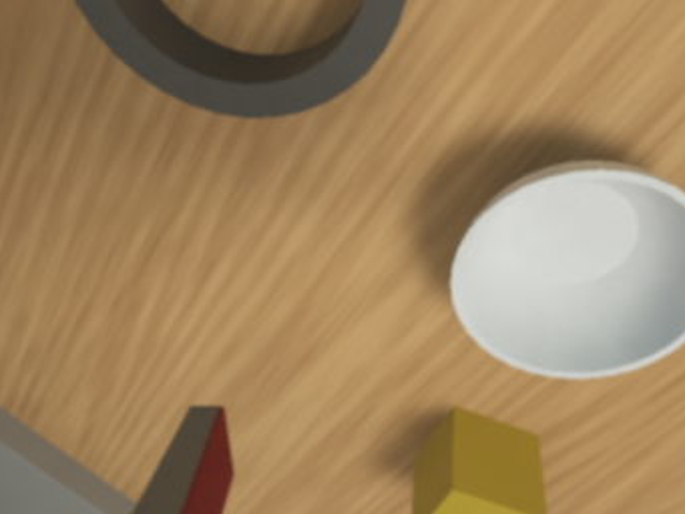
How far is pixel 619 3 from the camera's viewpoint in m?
0.201

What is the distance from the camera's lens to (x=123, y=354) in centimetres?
32.9

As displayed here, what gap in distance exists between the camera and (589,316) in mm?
260

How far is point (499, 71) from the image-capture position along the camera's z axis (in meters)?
0.220

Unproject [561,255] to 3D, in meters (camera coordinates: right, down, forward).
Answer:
(0.083, 0.000, 0.256)

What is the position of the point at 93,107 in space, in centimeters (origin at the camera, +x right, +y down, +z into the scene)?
(-8.7, -5.3, 25.1)

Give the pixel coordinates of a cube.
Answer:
[477, 488]

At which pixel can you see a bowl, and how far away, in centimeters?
(587, 270), 25.8 centimeters

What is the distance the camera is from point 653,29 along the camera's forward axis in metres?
0.204

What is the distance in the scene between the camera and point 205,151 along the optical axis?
255 millimetres

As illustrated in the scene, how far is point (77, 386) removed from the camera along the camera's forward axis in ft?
1.141

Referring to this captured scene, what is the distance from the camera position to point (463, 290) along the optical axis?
0.785 feet
